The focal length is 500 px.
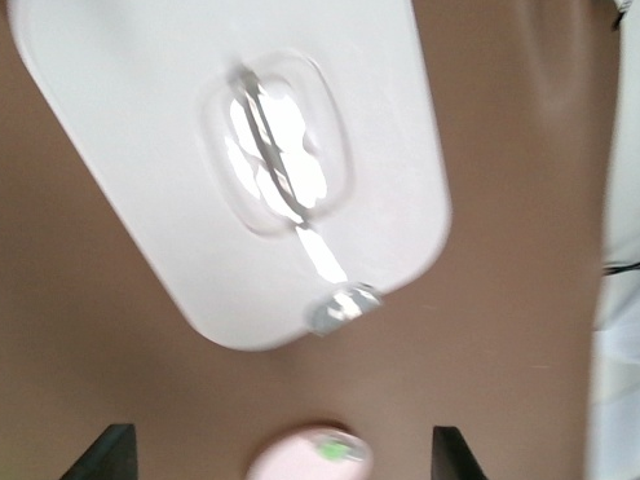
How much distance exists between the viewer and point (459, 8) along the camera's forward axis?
1.642 ft

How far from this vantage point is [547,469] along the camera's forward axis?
98.9cm

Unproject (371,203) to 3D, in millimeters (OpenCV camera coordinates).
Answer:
(41, -28, 398)

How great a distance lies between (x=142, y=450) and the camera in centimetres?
63.4

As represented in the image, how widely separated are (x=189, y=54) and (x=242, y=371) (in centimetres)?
42.5

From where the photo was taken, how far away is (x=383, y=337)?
2.212ft

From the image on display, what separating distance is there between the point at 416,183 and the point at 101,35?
0.24 m

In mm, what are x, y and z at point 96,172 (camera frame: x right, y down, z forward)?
(-144, -43, 323)

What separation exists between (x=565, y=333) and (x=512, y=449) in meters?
0.27

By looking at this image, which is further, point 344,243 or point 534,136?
point 534,136

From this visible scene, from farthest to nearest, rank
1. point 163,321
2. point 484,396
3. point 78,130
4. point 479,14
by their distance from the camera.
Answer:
point 484,396 > point 163,321 > point 479,14 > point 78,130

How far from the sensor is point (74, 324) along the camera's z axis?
525 mm

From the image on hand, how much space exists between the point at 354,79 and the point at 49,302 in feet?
1.25

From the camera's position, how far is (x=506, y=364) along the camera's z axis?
78.5 centimetres

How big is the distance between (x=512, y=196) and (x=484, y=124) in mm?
111

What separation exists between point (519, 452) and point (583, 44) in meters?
0.72

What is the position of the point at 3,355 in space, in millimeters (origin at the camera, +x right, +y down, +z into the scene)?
(-334, 121, 516)

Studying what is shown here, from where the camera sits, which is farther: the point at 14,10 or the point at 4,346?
the point at 4,346

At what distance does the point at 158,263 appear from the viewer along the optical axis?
0.37 m

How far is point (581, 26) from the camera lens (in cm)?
54.8

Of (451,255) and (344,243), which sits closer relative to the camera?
(344,243)

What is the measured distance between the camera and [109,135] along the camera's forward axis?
0.31m

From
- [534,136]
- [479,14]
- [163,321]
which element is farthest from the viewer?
[534,136]
